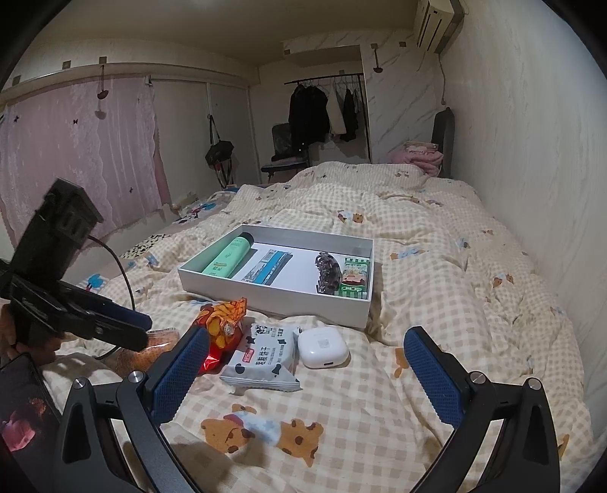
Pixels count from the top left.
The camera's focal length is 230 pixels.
Tell me the distance from the camera to the cookie pack near (x=264, y=358).
A) 16.6cm
B) 29.8cm
C) 53.4cm
D) 95.8cm
A
From where the camera is, is the white box near (x=273, y=294) the more distant one compared to the spot at (x=427, y=367)?
A) Yes
B) No
A
Need to know the nearer one: the spot at (x=450, y=228) or the spot at (x=140, y=94).
A) the spot at (x=450, y=228)
B) the spot at (x=140, y=94)
A
Distance, the spot at (x=293, y=235) to the white box near (x=273, y=294)?
A) 10.8cm
B) 19.5cm
B
How far does the spot at (x=296, y=180) lie from the point of view of this shot?
A) 126.2cm
B) 213.9cm
A
Find the depth of the spot at (x=183, y=228).
A) 229.2cm
B) 118.5cm
C) 61.3cm
D) 31.7cm
B
